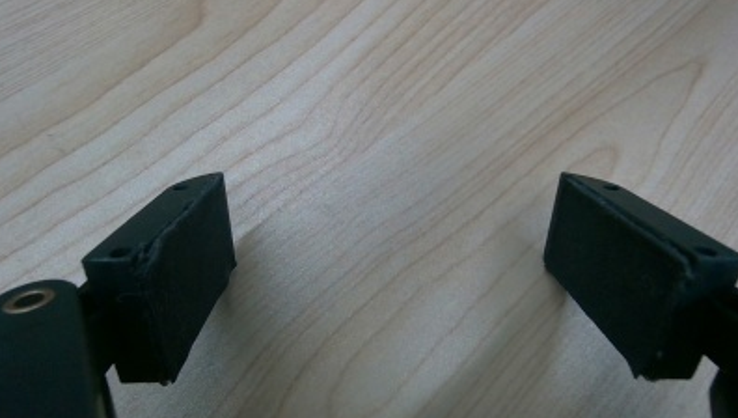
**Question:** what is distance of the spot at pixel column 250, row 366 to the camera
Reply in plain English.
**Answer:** The spot at pixel column 250, row 366 has a depth from the camera of 3.7 inches.

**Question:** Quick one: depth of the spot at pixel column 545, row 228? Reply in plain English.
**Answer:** Measured from the camera, the spot at pixel column 545, row 228 is 4.3 inches away.

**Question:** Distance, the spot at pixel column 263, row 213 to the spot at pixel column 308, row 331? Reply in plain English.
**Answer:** Taking depth into account, the spot at pixel column 263, row 213 and the spot at pixel column 308, row 331 are 1.3 inches apart.

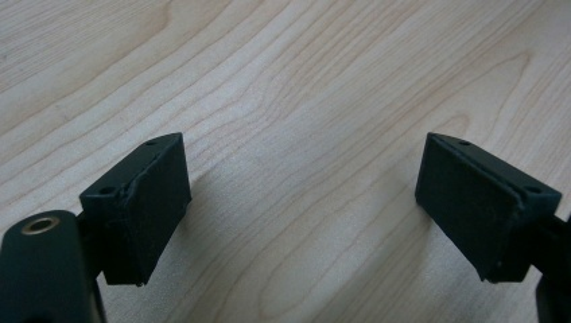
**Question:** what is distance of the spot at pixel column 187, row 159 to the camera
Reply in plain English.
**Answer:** The spot at pixel column 187, row 159 has a depth from the camera of 4.3 inches.

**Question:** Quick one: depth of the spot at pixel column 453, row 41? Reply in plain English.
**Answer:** Measured from the camera, the spot at pixel column 453, row 41 is 5.3 inches away.

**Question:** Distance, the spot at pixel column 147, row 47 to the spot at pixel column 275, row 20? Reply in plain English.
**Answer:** Taking depth into account, the spot at pixel column 147, row 47 and the spot at pixel column 275, row 20 are 2.3 inches apart.

